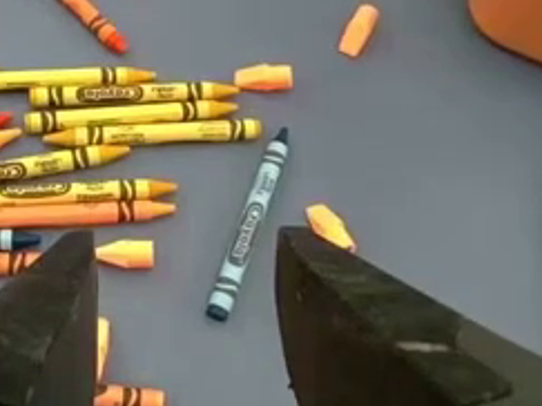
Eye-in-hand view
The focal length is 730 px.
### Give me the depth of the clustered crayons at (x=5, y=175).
Around 27.7 cm

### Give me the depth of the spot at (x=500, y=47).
Around 37.6 cm

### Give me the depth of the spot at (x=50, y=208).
Around 27.6 cm

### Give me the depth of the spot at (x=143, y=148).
Around 30.4 cm

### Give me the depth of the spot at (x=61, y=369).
Around 7.5 cm

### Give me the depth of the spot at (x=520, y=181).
Around 34.4 cm

